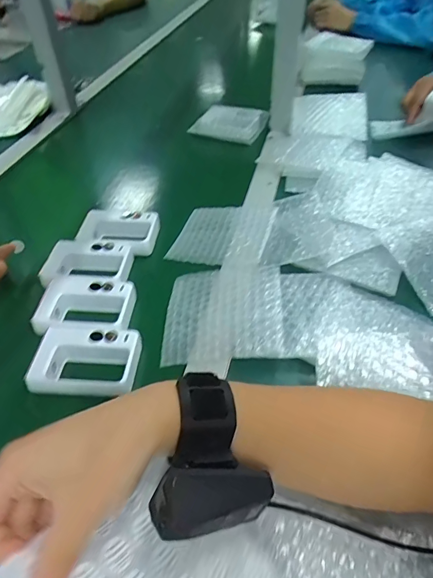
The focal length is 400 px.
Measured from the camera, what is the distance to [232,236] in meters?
0.515

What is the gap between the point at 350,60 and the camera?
0.796 meters

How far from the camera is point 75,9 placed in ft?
4.140

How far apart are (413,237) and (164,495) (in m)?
0.412

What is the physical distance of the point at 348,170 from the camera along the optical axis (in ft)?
1.886

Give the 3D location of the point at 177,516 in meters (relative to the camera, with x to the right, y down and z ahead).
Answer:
(-0.021, 0.119, 0.213)

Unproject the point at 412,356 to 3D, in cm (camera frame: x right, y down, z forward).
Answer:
(17.3, 5.9, 35.6)

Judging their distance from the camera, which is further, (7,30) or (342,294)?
(7,30)

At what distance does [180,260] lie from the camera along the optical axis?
505 millimetres

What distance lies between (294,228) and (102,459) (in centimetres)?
36.5

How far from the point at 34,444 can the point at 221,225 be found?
0.365 meters

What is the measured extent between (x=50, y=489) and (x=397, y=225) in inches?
18.08

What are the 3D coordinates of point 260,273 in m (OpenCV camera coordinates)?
(0.050, -0.018, 0.458)

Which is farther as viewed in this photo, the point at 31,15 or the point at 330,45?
the point at 330,45

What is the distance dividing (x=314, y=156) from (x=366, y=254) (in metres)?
0.212

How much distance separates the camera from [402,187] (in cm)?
53.7

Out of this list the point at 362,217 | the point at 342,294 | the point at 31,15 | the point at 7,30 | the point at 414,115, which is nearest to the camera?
the point at 342,294

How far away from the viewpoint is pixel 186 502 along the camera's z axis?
216 millimetres

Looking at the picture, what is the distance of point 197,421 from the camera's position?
9.37 inches

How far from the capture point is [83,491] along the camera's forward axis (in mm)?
226

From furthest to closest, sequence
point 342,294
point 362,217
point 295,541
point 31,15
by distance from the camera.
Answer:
point 31,15 → point 362,217 → point 342,294 → point 295,541

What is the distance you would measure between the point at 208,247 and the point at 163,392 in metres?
0.281
